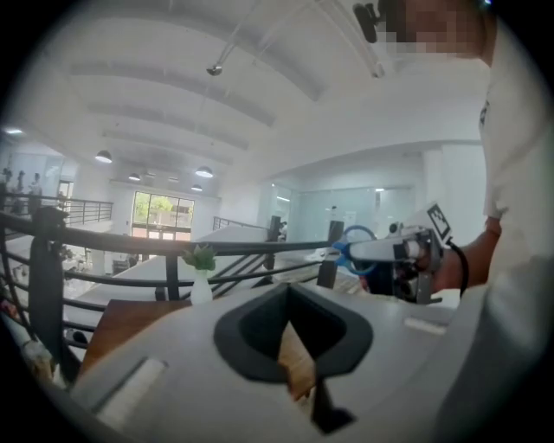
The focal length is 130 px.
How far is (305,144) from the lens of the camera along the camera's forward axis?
2.178 m

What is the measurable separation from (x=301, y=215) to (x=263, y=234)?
2274 millimetres

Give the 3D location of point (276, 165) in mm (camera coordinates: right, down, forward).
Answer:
(-129, -1215, 2762)

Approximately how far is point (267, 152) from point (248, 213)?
6.191 ft

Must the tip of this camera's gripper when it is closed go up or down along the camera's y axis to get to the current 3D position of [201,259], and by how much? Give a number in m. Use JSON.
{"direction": "down", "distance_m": 0.116}

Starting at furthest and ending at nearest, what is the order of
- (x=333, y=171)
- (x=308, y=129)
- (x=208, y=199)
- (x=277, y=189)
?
(x=208, y=199) → (x=277, y=189) → (x=333, y=171) → (x=308, y=129)

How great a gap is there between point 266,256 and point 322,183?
2.931m

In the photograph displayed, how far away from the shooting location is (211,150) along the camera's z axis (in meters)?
4.193

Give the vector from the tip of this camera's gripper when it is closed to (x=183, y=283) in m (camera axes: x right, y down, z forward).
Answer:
(-0.563, 0.301, 0.485)

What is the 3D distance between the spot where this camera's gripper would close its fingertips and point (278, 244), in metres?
0.934

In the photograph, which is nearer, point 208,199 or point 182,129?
point 182,129

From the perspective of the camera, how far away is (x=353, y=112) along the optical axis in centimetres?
150.7

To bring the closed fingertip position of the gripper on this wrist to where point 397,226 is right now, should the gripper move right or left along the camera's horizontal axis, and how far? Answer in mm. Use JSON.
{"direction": "right", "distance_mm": 205}

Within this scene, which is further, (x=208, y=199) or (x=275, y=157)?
(x=208, y=199)

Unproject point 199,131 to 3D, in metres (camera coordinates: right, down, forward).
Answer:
(-2.525, -2.736, 3.141)

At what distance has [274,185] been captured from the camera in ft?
13.996

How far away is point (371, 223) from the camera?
3119mm

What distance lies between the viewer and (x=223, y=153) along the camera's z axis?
4.466 m

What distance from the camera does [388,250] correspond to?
142mm

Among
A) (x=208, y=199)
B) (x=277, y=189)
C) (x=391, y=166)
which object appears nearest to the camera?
(x=391, y=166)

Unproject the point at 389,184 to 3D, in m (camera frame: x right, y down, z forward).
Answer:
(2.732, -0.922, 2.756)

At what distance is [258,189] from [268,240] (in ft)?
5.432

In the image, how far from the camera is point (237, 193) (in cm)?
469.5

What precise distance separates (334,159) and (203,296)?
7.130 feet

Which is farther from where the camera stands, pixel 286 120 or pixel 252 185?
pixel 252 185

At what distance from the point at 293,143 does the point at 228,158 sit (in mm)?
3558

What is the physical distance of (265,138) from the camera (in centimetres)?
337.2
